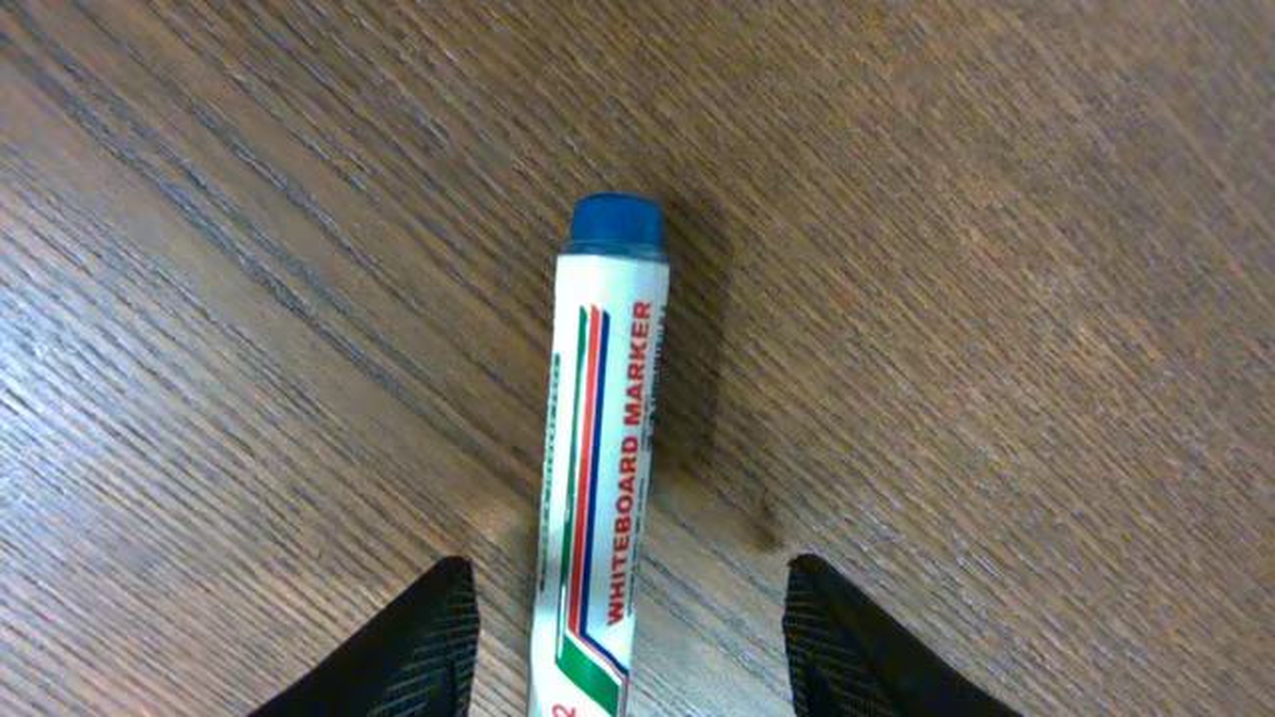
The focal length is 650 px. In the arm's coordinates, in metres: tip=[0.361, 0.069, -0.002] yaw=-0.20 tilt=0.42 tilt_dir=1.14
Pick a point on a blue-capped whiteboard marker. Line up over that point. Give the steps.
Blue-capped whiteboard marker: at (606, 439)
Going straight down, the gripper lands at: (632, 588)
Error right in the picture ≈ -0.005 m
Error up in the picture ≈ 0.024 m
Picture right, in the arm's axes = (cos(yaw), sin(yaw)) = (cos(-0.20), sin(-0.20)) = (0.980, -0.199)
Picture up, in the arm's axes = (-sin(yaw), cos(yaw)) = (0.199, 0.980)
Move = error right × picture right + error up × picture up = -0.005 × (0.980, -0.199) + 0.024 × (0.199, 0.980) = (0.000, 0.025) m
New position = tip + move = (0.361, 0.069) + (0.000, 0.025) = (0.361, 0.094) m
Length of the move = √(0.000² + 0.025²) = 0.025 m
Lined up before moving (within 0.02 m)? 0.025 ≥ 0.02, so no
